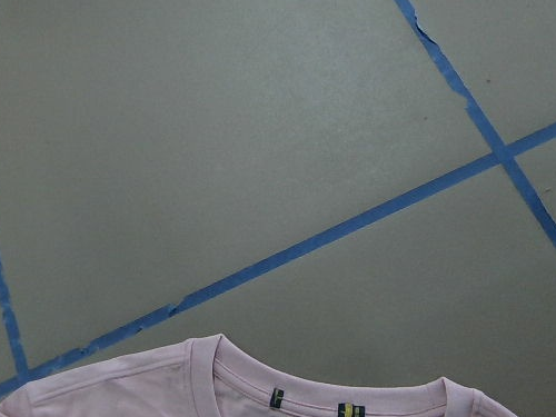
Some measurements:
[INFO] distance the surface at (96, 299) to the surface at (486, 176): 30.5 centimeters
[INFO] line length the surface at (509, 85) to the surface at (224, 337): 28.4 centimeters
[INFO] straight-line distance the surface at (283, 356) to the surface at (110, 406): 13.0 centimeters
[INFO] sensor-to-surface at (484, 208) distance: 36.6 centimeters
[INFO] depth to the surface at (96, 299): 39.2 centimeters
